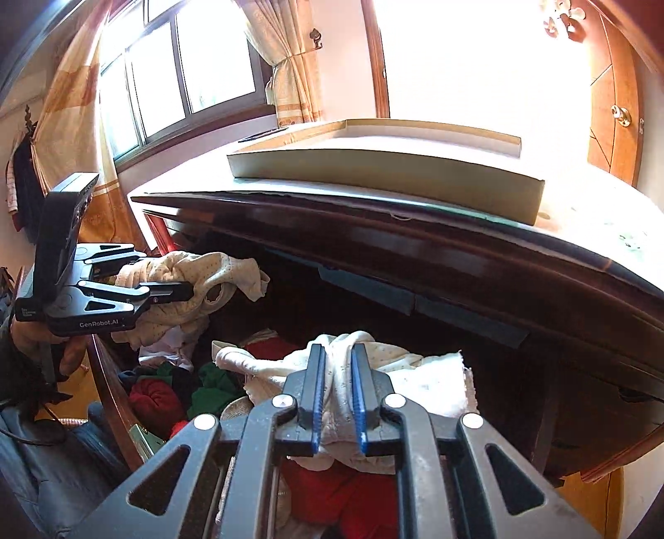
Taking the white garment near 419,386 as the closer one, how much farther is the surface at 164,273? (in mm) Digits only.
89
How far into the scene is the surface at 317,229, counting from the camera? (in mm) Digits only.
177
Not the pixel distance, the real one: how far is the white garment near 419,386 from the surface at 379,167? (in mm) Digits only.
137
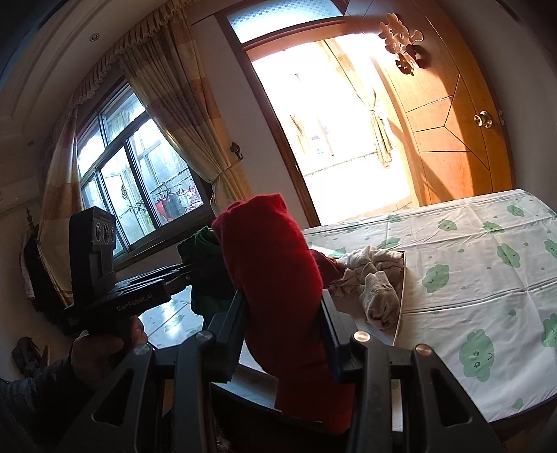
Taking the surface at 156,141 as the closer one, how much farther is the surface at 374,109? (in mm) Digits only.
969
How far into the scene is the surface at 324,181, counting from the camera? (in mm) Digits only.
2661
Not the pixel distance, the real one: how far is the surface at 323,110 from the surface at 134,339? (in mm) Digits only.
3002
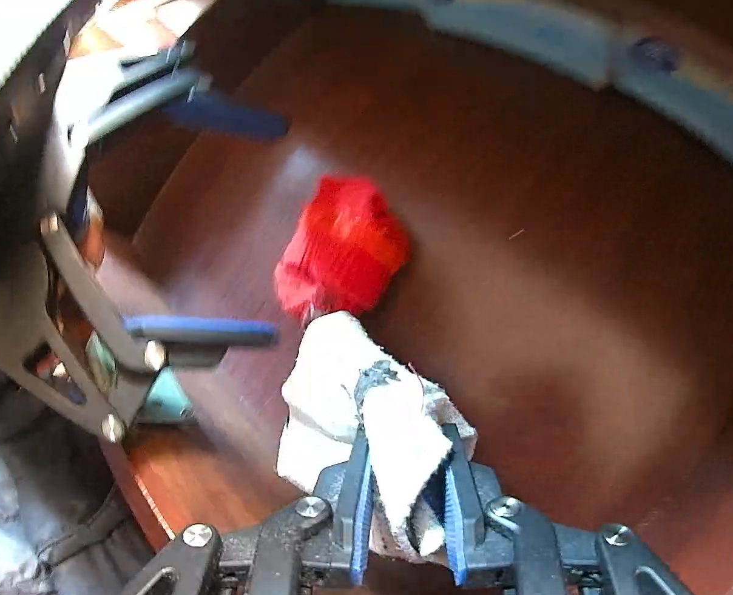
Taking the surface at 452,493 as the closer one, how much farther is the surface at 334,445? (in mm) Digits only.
34
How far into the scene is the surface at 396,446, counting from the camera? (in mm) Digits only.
94
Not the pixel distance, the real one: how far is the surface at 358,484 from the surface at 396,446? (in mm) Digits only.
15
